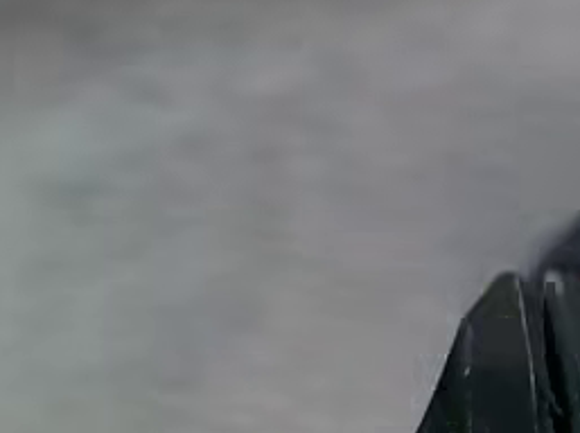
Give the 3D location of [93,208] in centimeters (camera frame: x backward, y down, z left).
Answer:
(-22.4, -0.2, 4.6)

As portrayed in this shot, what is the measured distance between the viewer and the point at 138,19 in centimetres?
26.0

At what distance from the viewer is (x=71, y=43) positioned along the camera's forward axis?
0.261 meters

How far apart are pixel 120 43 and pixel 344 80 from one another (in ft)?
0.227

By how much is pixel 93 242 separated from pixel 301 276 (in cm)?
5.3

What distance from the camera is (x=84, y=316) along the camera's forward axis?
206 mm

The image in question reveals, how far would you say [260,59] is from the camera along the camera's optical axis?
0.775 feet

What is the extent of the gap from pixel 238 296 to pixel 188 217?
0.088ft

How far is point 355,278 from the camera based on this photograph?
0.190 meters

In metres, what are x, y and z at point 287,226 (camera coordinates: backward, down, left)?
(-0.203, 0.002, 0.000)

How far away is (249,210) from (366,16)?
64 millimetres

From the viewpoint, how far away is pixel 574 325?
82 mm

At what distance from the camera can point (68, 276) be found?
0.214 meters

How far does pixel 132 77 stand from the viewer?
24.7cm

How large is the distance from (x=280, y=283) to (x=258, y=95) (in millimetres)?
57

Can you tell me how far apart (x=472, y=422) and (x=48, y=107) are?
0.651 feet

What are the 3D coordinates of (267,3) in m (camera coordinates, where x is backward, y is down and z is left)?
(-0.248, -0.059, 0.006)

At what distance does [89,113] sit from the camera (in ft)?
0.797
